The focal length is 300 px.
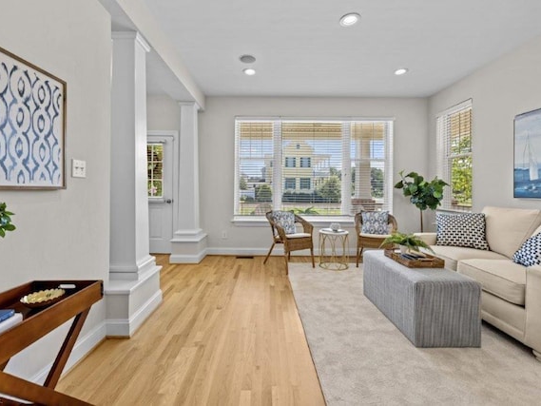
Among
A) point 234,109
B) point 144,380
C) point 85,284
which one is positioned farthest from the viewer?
point 234,109

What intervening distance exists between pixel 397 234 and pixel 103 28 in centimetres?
288

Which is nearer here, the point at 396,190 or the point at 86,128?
the point at 86,128

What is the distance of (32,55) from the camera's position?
5.11ft

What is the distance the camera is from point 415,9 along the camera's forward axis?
2.71 meters

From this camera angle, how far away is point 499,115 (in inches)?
144

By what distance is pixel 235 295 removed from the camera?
3305mm

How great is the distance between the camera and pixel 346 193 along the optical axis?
17.5ft

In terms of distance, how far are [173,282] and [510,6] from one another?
172 inches

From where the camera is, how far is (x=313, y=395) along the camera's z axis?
1697 mm

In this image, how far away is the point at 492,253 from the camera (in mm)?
3156

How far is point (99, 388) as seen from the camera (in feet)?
5.68

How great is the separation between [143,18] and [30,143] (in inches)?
65.2

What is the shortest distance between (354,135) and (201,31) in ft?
10.4

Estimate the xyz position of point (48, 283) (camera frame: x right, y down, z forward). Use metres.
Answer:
(-1.06, 0.38, 1.44)

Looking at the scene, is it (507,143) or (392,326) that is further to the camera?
(507,143)

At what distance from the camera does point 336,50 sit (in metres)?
3.51

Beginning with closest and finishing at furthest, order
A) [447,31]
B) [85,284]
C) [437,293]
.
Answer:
[85,284] → [437,293] → [447,31]

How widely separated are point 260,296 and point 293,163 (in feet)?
8.93

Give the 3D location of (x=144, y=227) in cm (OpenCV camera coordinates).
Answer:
(-114, 22, 274)

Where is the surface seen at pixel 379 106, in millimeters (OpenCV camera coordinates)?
(1891, -1677, 5247)

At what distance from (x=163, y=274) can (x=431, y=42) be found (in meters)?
4.27

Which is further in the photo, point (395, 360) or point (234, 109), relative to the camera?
point (234, 109)
